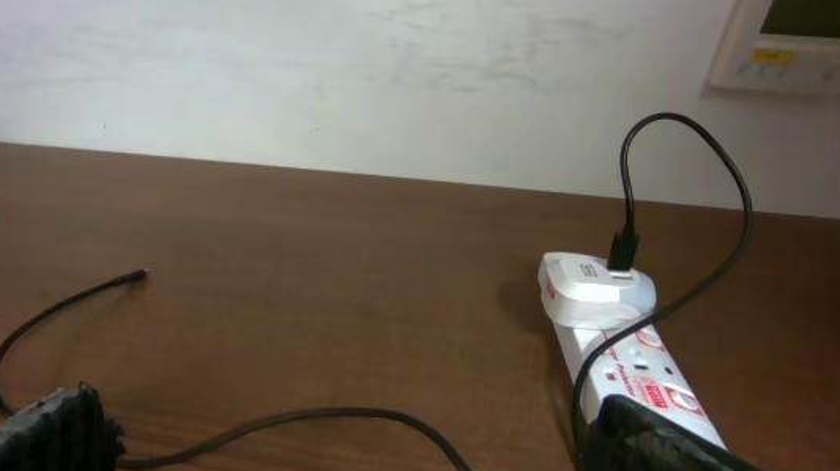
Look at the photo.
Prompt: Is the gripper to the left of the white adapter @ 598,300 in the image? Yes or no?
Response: yes

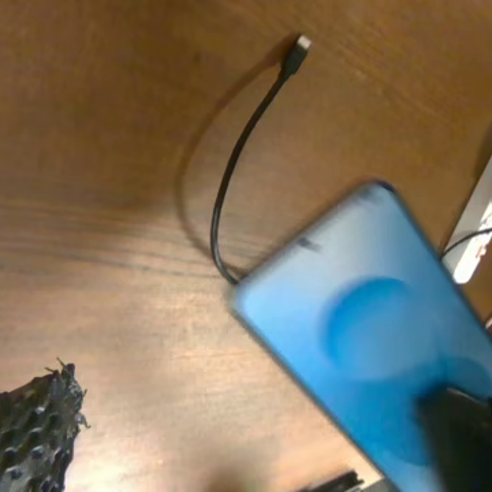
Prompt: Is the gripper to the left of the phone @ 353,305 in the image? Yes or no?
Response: yes

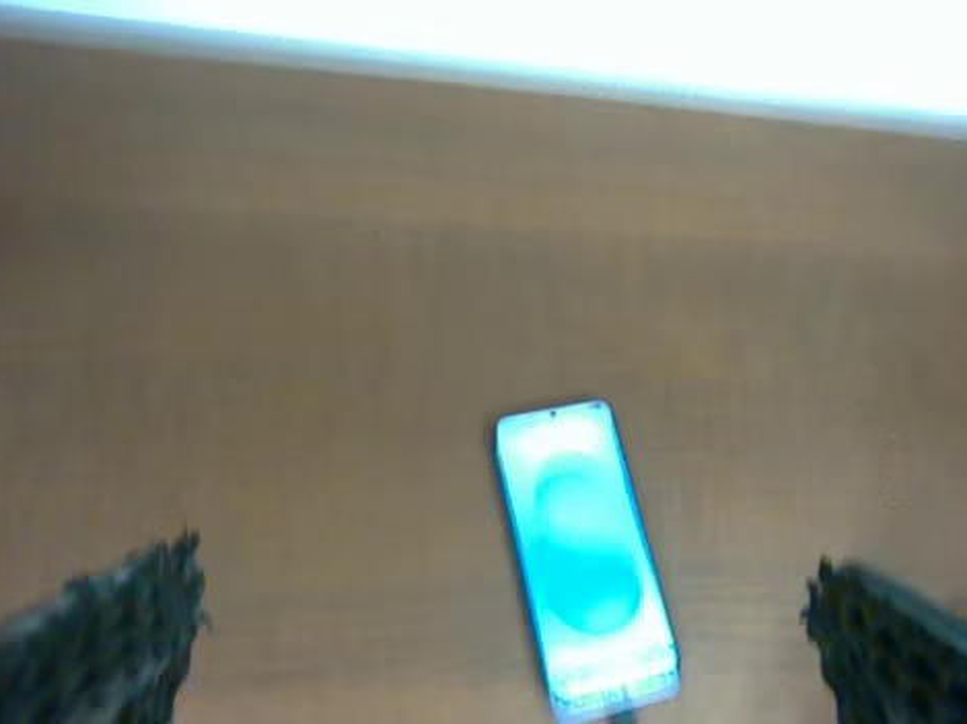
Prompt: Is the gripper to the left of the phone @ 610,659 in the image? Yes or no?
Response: yes

